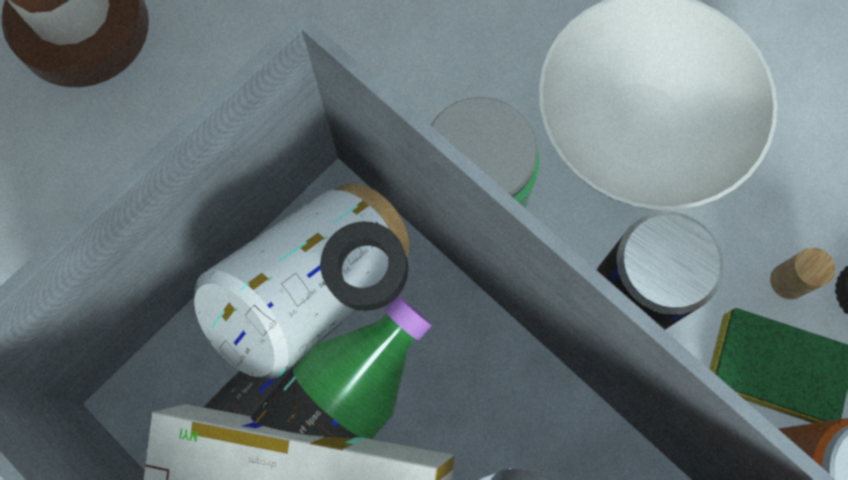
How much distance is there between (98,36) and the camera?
28.60 inches

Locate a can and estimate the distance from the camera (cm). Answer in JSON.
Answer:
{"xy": [665, 266], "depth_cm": 59.2}

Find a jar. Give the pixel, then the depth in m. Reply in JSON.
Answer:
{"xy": [287, 285], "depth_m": 0.537}

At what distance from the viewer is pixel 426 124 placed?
0.503 meters

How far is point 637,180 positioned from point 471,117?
0.177m

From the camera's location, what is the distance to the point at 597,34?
2.371 feet

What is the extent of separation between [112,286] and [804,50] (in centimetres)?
60.8

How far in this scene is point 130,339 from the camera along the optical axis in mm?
657

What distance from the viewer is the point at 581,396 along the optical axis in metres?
0.674

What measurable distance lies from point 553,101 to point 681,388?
29.3 centimetres

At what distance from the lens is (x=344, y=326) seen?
69.0cm

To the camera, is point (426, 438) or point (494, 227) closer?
point (494, 227)

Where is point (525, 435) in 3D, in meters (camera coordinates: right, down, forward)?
(0.079, 0.152, 0.666)

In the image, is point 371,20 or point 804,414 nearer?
point 804,414

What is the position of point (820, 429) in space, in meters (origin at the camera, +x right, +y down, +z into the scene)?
(0.256, 0.122, 0.553)

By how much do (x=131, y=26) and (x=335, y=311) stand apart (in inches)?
13.44

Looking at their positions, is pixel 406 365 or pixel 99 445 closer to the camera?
pixel 99 445

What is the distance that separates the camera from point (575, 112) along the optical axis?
28.75 inches

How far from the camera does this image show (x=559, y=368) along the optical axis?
2.231 ft
